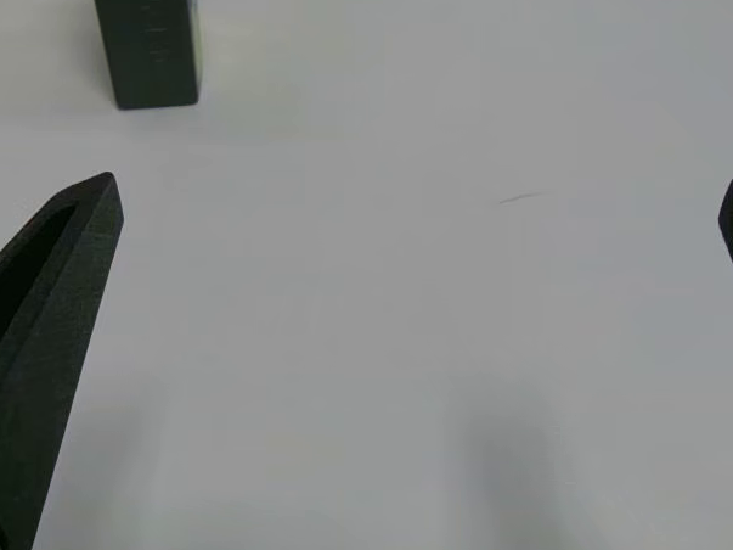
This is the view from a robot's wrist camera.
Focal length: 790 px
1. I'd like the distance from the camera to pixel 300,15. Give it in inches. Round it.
14 inches
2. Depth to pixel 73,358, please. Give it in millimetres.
112 millimetres
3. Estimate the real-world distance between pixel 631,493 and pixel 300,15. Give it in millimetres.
258 millimetres
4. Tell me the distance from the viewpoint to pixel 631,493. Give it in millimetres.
207 millimetres
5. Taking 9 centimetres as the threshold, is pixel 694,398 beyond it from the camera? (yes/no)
yes
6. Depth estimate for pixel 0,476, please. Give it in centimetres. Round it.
9 centimetres
